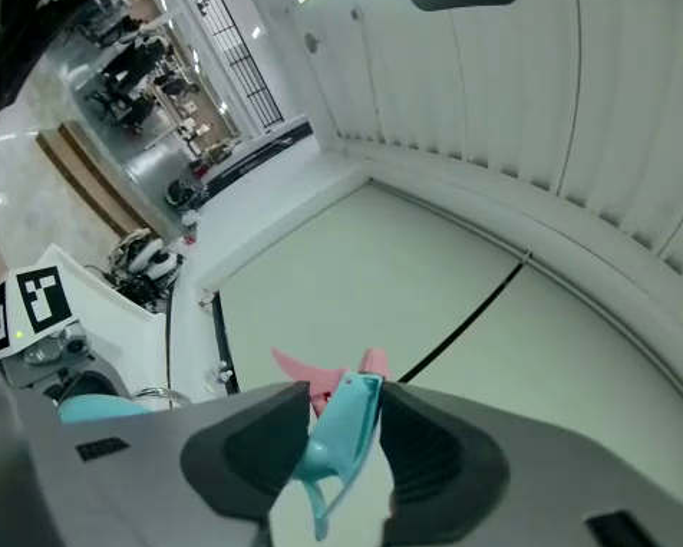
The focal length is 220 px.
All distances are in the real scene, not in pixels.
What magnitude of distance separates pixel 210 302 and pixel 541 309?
106.40 inches

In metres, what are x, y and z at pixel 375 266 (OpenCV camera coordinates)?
(0.256, -0.054, 1.622)

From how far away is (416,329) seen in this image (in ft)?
4.045

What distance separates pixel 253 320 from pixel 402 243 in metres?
1.382

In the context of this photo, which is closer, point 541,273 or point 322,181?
point 541,273

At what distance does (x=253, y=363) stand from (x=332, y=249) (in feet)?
3.742

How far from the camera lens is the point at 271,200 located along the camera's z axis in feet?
8.317

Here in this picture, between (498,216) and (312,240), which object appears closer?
(498,216)

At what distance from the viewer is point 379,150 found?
2.213 m

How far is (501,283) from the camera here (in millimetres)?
1189

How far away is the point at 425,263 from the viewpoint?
1.481 metres

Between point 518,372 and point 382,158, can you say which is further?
point 382,158

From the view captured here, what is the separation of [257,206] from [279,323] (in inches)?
66.27

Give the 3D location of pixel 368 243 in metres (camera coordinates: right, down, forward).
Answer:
(0.222, -0.253, 1.791)

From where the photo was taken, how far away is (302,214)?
2.282 metres

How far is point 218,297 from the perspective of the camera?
2059mm

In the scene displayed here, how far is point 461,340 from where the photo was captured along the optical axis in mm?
1094
